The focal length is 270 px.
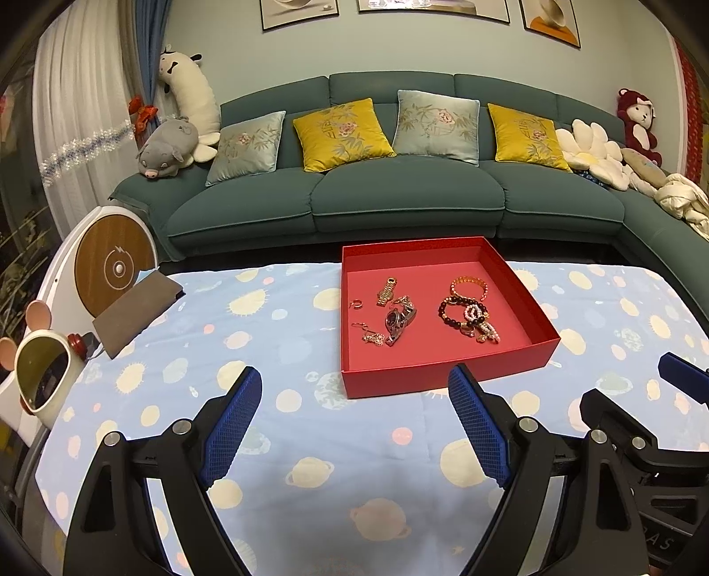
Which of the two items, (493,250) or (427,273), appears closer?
(493,250)

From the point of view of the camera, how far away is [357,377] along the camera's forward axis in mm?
245

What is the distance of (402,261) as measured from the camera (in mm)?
445

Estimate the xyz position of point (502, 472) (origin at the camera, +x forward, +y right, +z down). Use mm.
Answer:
(54, 40, 49)

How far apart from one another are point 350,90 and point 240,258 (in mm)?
1101

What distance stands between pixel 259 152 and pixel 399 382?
1.283m

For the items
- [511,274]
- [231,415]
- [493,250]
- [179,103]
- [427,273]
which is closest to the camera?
[231,415]

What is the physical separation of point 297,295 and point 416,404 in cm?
24.8

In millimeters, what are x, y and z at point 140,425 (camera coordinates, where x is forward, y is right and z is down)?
(239, -275, 172)

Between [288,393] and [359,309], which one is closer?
[288,393]

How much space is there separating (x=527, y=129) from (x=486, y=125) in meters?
0.220

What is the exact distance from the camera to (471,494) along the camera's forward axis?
172 mm

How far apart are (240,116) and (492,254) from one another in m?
1.647

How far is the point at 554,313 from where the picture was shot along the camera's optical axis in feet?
1.069

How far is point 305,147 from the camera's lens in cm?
117.4

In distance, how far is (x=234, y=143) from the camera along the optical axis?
3.897 feet

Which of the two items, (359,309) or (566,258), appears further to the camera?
(566,258)

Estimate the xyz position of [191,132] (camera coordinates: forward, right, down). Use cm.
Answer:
(108.7, -85.2, -82.1)

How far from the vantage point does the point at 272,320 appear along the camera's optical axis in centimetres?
38.2

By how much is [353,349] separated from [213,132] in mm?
1709

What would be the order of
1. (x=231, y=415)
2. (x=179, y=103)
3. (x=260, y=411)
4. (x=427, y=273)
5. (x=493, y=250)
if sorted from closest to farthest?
(x=231, y=415) < (x=260, y=411) < (x=493, y=250) < (x=427, y=273) < (x=179, y=103)

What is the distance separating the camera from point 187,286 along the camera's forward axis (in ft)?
1.574

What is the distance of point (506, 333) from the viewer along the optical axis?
31.3 centimetres
